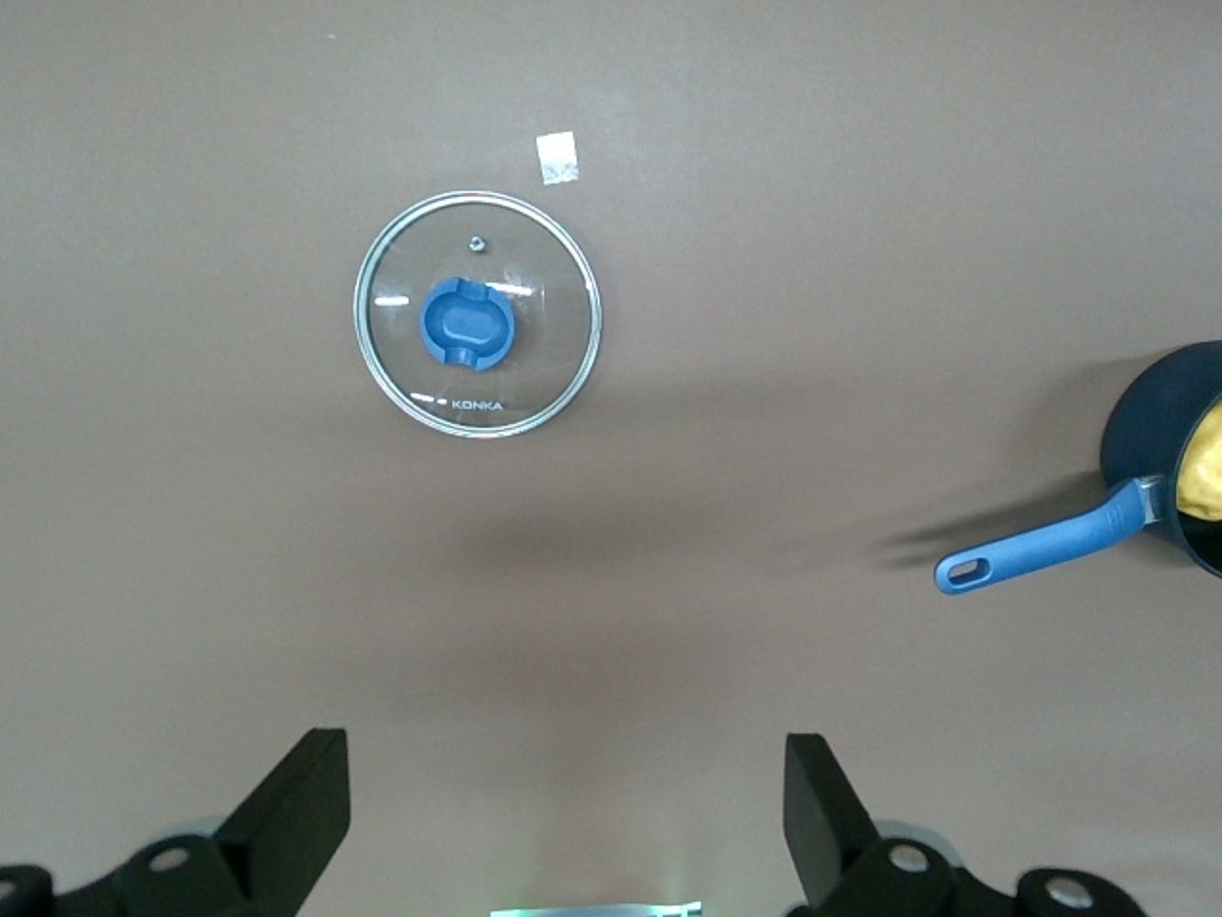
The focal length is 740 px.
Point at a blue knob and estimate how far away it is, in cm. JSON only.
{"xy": [468, 325], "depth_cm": 48.7}
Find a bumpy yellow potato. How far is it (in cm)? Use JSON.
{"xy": [1194, 488], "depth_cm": 51.4}
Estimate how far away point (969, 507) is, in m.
0.58
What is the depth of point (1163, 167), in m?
0.51
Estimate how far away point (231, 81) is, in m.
0.47
